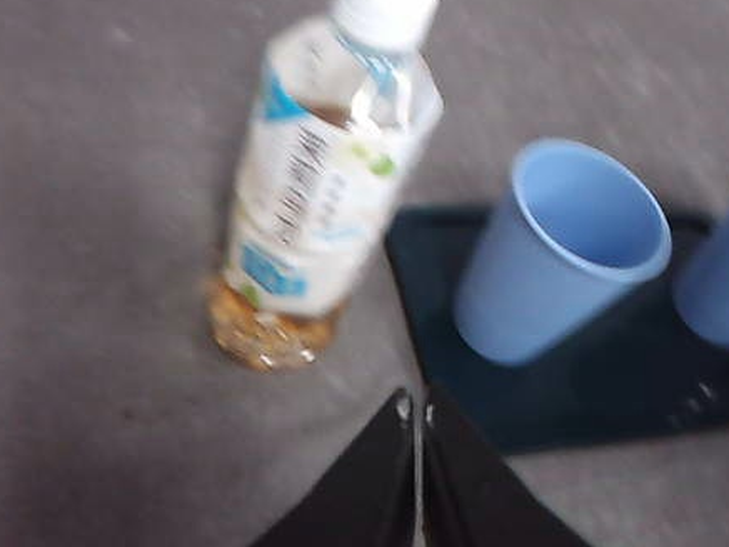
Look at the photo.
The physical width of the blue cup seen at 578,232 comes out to 2.9 inches.
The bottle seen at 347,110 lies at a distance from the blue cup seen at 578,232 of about 7.7 inches.
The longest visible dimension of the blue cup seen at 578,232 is 4.8 inches.
